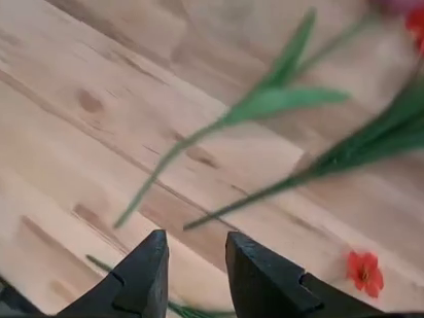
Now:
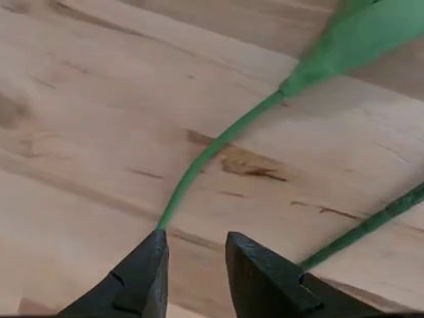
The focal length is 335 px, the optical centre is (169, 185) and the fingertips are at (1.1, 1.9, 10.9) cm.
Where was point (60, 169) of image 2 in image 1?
[111, 138]
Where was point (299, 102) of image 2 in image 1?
[230, 130]
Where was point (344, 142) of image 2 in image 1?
[247, 154]
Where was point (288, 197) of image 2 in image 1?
[216, 176]
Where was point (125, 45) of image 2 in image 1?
[153, 85]
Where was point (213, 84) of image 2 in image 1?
[191, 112]
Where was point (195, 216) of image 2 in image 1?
[170, 176]
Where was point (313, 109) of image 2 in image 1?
[236, 134]
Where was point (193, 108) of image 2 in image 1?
[179, 122]
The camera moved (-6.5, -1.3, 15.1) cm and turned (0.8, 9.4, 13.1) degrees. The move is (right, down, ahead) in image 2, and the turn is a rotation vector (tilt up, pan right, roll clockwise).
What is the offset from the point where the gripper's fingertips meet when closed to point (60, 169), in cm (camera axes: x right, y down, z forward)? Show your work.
Same point in image 1: (111, 138)
Lens distortion: small
Without the rotation = (111, 138) rotated by (-0.8, -9.4, -13.1) degrees = (44, 162)
Disparity in x = 44 - 60 = -16 px
Pixels from centre = 44 - 169 = -125 px
Depth = (focal length · move right - pixels from centre · move ahead) / disparity = (335 · (-6.5) - (-125) · 15.1) / (-16) = (-2177.5 - (-1887.5)) / (-16) = -290 / (-16) = 18.1 cm
Right of the camera = (x - centre x) · depth / focal length = (60 - 169) · 18.1 / 335 = -5.9 cm
Down from the camera = (y - centre y) · depth / focal length = (169 - 185) · 18.1 / 335 = -0.9 cm
Offset = (right, down, depth) - fingertips = (-5.9, -0.9, 18.1) - (1.1, 1.9, 10.9) = (-7.0, -2.8, 7.2) cm
Between the fingers? no
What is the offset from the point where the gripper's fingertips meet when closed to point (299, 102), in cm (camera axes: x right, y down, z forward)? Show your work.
Same point in image 1: (230, 130)
Lens distortion: small
Without the rotation = (230, 130) rotated by (-0.8, -9.4, -13.1) degrees = (162, 129)
Disparity in x = 162 - 299 = -137 px
Pixels from centre = 162 - 169 = -7 px
Depth = (focal length · move right - pixels from centre · move ahead) / disparity = (335 · (-6.5) - (-7) · 15.1) / (-137) = (-2177.5 - (-105.7)) / (-137) = -2071.8 / (-137) = 15.1 cm
Right of the camera = (x - centre x) · depth / focal length = (299 - 169) · 15.1 / 335 = 5.9 cm
Down from the camera = (y - centre y) · depth / focal length = (102 - 185) · 15.1 / 335 = -3.7 cm
Offset = (right, down, depth) - fingertips = (5.9, -3.7, 15.1) - (1.1, 1.9, 10.9) = (4.8, -5.6, 4.2) cm
Between the fingers? no
